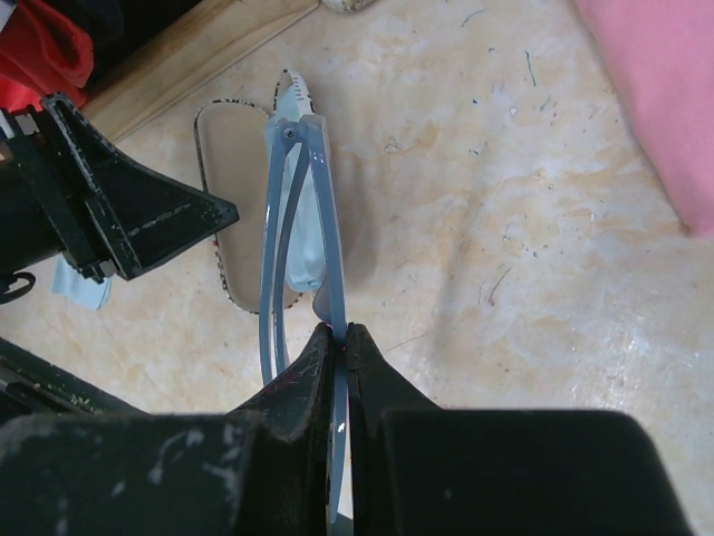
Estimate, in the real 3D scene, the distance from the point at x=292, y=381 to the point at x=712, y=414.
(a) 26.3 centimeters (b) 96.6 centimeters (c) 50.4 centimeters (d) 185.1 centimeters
(a) 26.3 centimeters
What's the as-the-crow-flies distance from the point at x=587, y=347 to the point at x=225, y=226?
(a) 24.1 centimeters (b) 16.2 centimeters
(a) 24.1 centimeters
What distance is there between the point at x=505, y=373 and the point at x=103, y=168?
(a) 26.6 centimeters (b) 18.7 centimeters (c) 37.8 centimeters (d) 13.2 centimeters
(a) 26.6 centimeters
